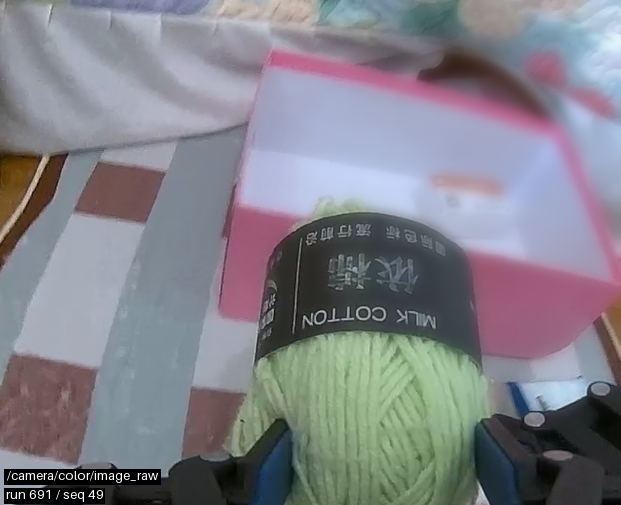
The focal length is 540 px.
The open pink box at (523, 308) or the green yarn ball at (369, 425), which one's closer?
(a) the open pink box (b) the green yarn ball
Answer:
b
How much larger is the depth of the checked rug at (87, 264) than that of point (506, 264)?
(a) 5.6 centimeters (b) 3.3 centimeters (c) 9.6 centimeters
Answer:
a
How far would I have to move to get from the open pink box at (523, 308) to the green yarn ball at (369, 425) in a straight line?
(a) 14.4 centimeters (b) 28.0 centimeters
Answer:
b
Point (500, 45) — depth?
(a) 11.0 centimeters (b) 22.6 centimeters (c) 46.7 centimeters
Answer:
c
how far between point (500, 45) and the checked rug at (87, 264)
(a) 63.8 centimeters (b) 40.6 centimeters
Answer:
b
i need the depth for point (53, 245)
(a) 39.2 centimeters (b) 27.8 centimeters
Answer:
a
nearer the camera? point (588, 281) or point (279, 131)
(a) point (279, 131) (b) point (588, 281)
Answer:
b
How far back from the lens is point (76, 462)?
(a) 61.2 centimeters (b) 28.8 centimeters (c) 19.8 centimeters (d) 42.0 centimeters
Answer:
b
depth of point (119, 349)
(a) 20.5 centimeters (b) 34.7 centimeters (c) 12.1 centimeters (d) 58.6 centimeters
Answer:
b
